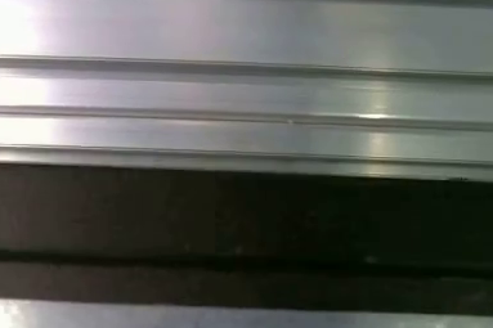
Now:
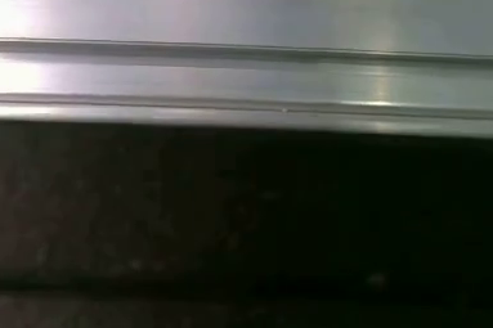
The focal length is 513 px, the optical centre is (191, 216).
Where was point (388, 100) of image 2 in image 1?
[388, 113]
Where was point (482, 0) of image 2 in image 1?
[471, 21]
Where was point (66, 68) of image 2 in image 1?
[88, 83]
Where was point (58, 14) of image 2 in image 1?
[81, 34]
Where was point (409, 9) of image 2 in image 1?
[405, 29]
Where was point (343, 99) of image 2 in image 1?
[346, 112]
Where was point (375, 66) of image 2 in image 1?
[375, 81]
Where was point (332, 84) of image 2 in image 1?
[334, 98]
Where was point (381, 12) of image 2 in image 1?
[378, 32]
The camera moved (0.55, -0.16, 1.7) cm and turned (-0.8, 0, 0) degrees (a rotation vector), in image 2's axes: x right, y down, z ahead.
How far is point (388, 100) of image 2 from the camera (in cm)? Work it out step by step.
In image 1: (388, 113)
Lens distortion: small
Without the rotation = (388, 113) rotated by (0.8, 0, 0) degrees = (389, 106)
Parallax in y = 106 - 100 = 6 px, too small to triangulate
Estimated depth ~ 21.1 cm
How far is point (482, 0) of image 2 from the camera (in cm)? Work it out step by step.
In image 1: (471, 21)
Lens distortion: small
Without the rotation = (471, 21) rotated by (0.8, 0, 0) degrees = (473, 13)
Parallax in y = 13 - 0 = 13 px
Pixels from centre = 13 - 216 = -203 px
Depth = (focal length * move down - pixels from centre * move ahead) / parallax = (513 * (-0.16) - (-203) * 1.7) / 13 = (-82.08 - (-345.1)) / 13 = 263.02 / 13 = 20.2 cm
